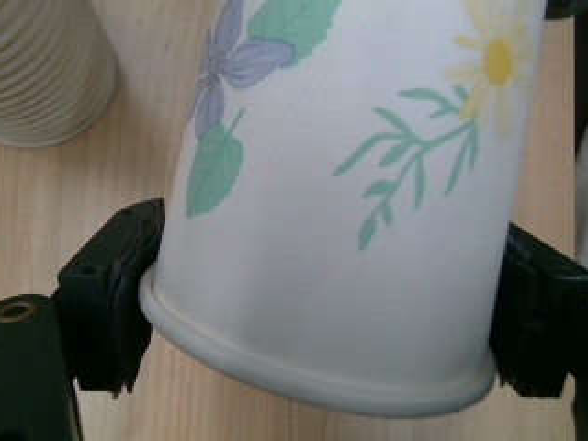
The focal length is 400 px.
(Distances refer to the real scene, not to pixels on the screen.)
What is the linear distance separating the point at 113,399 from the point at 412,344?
0.493 ft

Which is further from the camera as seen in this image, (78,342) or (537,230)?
(537,230)

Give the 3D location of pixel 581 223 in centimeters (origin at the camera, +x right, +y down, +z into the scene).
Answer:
(14.8, 0.1, 21.7)

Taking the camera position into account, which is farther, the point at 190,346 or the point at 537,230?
the point at 537,230

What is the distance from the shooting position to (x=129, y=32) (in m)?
0.180

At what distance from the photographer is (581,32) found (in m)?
0.239

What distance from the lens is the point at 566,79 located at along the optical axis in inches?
8.53

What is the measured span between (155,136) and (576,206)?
21.8cm

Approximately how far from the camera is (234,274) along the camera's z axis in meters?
0.060

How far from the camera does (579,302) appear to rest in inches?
2.79

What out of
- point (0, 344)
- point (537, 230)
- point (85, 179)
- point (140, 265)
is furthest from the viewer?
point (537, 230)

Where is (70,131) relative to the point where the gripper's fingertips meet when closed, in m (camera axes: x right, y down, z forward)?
(-0.097, -0.041, 0.053)

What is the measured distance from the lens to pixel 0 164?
0.164 meters

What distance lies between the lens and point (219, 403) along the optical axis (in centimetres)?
17.0

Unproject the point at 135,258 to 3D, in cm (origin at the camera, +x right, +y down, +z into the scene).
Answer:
(-3.0, 0.7, 7.3)

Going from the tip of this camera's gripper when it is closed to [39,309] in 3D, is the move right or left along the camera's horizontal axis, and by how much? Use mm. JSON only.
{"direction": "left", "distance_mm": 42}

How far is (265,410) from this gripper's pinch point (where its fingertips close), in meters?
0.102

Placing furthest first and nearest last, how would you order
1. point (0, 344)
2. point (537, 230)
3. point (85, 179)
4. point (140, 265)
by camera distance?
point (537, 230) → point (85, 179) → point (140, 265) → point (0, 344)

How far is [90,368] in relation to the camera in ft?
0.224

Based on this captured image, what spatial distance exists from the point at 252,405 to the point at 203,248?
0.438 feet

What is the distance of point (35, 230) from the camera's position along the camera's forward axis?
0.164m

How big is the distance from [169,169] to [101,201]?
33mm

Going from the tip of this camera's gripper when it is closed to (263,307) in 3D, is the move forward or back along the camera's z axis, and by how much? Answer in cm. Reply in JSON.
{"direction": "back", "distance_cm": 5.4}

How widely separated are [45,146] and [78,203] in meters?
0.029

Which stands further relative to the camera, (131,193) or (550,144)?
(550,144)

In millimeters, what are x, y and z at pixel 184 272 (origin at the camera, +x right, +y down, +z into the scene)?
(-18, 9, 64)

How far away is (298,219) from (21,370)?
4.2 centimetres
